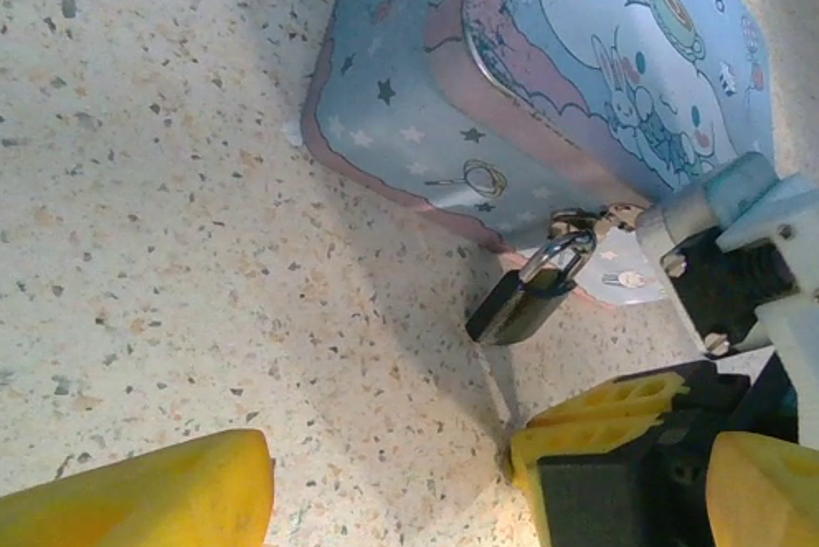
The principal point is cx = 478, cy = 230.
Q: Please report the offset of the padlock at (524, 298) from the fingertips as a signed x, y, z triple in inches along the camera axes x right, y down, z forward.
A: (0.5, -0.5, 4.6)
